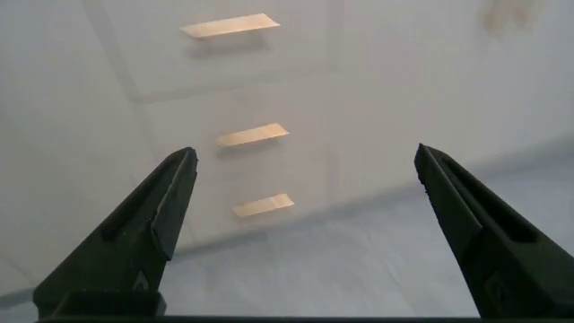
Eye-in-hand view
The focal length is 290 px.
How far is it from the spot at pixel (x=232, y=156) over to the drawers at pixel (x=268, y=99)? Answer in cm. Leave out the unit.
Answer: 17.3
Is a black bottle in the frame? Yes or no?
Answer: No.
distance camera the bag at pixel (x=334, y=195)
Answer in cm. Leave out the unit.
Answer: Not in view.
